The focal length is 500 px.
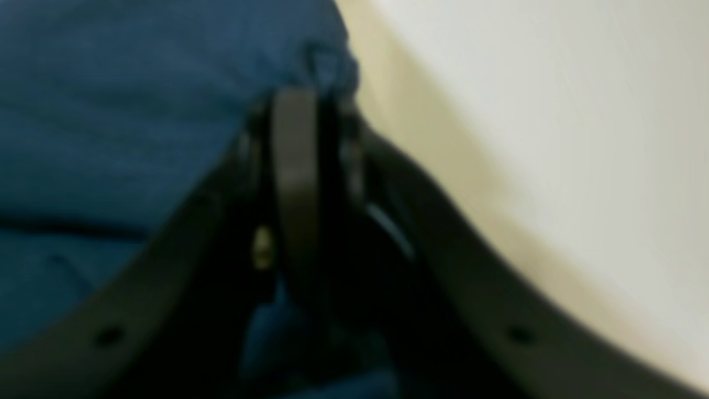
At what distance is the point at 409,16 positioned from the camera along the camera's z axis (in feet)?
0.525

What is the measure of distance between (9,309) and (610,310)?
16.8 centimetres

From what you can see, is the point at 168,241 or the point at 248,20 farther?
the point at 248,20

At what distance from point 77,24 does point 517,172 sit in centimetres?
14.0

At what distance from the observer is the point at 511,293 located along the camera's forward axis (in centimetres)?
6.7

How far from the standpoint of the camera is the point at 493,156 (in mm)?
152

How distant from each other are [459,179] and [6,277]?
13.6 cm

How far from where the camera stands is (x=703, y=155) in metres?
0.145

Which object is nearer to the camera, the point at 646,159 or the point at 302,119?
the point at 302,119

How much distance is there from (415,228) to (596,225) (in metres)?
0.090

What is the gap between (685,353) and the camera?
0.140 metres

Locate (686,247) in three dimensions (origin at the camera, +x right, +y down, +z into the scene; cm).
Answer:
(8.9, 1.2, 14.3)

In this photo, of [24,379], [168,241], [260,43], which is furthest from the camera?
[260,43]

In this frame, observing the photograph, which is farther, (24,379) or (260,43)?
(260,43)

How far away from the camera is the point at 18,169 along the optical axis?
13.9cm

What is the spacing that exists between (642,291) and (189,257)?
12.5cm

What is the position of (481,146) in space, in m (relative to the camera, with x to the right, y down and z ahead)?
(0.038, -0.016, 0.153)

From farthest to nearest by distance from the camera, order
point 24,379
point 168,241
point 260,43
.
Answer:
point 260,43
point 168,241
point 24,379

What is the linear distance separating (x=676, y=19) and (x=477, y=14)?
5.7 centimetres

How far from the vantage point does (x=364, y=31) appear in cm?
16.1

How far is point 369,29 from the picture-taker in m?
0.161

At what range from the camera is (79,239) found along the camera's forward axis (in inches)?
5.61

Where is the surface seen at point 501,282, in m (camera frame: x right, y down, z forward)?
(0.019, 0.011, 0.069)
